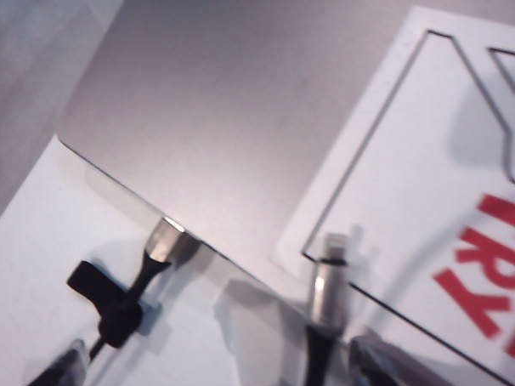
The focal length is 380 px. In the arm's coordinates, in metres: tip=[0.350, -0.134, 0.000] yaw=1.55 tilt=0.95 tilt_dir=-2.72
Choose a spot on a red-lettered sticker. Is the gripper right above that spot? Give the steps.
Red-lettered sticker: at (446, 195)
Where the gripper would land: (285, 354)
Gap right in the picture ≈ 0.055 m
Gap up in the picture ≈ 0.043 m
Picture right, in the arm's axes = (cos(yaw), sin(yaw)) = (cos(1.55), sin(1.55)) = (0.021, 1.000)
Picture up, in the arm's axes = (-sin(yaw), cos(yaw)) = (-1.000, 0.021)
Move = gap right · picture right + gap up · picture up = 0.055 · (0.021, 1.000) + 0.043 · (-1.000, 0.021) = (-0.042, 0.056) m
Goal = tip + move = (0.350, -0.134) + (-0.042, 0.056) = (0.308, -0.078) m
Distance to move = √((-0.042)² + 0.056²) = 0.070 m
Lined up (within 0.02 m)? 0.070 ≥ 0.02, so no
